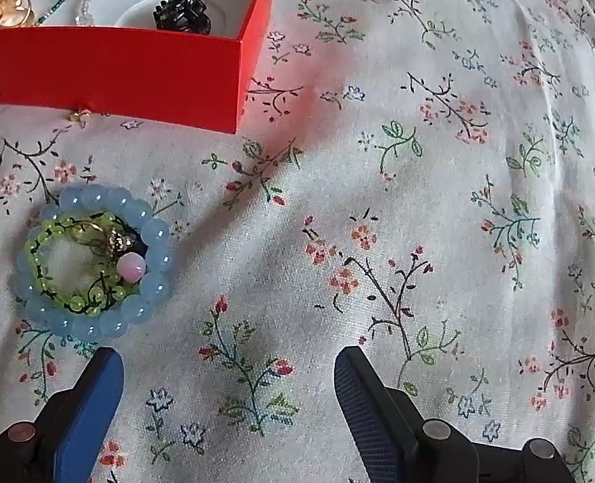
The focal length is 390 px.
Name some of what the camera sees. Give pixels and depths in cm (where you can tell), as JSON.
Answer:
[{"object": "red box", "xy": [92, 71], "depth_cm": 13.9}, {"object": "blue bead bracelet", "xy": [92, 269]}]

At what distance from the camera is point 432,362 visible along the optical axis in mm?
147

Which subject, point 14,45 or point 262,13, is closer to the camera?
point 14,45

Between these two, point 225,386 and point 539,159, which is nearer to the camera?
point 225,386

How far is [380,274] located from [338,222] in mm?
27

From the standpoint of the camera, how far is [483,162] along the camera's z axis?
7.23 inches

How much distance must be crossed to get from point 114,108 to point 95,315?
0.326 feet

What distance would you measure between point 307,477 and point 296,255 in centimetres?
8.5

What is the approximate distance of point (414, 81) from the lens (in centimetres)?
19.9

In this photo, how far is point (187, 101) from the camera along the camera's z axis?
156 mm

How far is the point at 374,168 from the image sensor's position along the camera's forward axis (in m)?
0.173

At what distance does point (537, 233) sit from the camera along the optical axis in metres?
0.176

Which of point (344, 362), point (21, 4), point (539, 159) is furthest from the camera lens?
point (539, 159)

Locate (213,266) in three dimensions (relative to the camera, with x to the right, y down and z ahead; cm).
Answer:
(-3.2, 1.0, 14.8)

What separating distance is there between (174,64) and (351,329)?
0.124 m

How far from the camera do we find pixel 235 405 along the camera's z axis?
13.1 cm

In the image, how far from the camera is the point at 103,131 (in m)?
0.160

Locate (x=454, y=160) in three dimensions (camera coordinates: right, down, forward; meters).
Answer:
(0.079, -0.040, 0.180)
